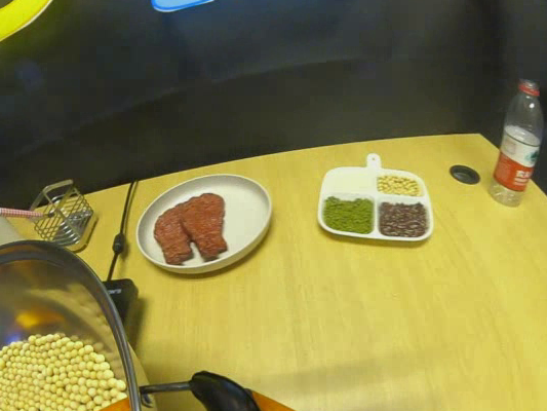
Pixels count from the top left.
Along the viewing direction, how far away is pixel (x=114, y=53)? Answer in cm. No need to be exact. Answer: 48 cm
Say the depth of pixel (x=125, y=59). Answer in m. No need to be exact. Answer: 0.49 m
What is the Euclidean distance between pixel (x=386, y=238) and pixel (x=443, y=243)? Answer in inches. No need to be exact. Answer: 3 in
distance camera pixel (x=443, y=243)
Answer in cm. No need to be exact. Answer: 40 cm
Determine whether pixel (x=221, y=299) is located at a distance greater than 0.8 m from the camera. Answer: no
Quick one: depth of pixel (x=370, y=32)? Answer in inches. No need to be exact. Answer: 20 in
